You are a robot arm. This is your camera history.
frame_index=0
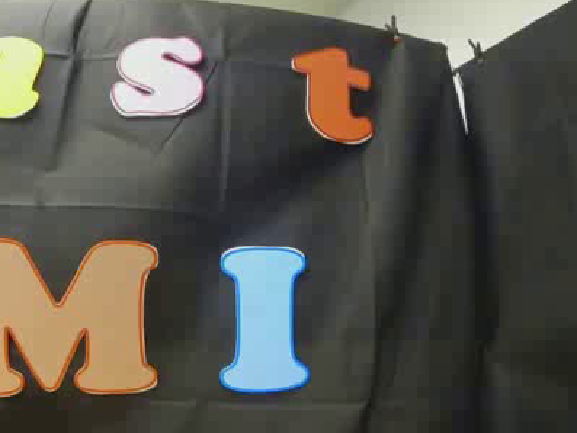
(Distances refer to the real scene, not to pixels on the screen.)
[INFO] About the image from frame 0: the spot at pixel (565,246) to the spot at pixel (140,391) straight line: 82.1 cm.
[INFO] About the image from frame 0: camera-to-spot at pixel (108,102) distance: 86.8 cm.
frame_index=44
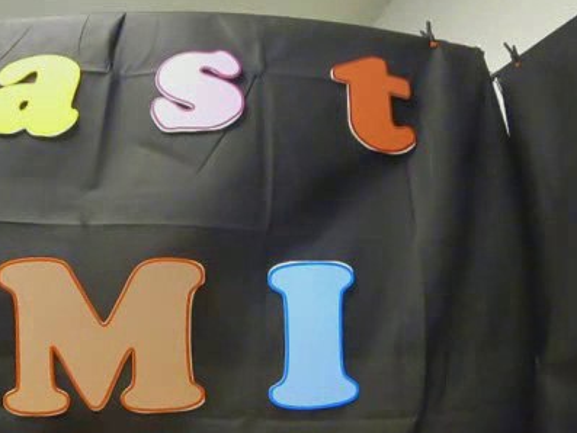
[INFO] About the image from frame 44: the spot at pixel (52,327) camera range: 67.4 cm.
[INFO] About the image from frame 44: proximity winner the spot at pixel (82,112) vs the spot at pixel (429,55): The spot at pixel (82,112).
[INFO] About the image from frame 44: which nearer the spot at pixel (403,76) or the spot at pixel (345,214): The spot at pixel (345,214).
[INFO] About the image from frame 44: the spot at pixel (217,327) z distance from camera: 73.7 cm.
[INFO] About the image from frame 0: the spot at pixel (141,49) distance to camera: 95.0 cm.
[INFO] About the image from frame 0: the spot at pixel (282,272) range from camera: 81.7 cm.
